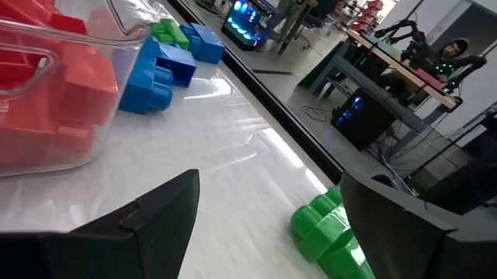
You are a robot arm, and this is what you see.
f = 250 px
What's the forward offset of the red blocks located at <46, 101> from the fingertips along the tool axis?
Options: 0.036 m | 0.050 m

0.036 m

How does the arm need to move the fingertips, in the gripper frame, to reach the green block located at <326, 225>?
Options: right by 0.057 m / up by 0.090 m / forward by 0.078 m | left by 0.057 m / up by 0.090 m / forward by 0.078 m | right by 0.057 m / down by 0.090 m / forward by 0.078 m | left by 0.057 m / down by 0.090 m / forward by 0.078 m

right by 0.057 m / down by 0.090 m / forward by 0.078 m

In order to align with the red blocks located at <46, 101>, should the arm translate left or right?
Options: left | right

left

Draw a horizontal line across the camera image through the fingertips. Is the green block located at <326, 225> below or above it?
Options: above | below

below

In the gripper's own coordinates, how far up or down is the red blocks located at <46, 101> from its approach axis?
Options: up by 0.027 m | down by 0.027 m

up by 0.027 m

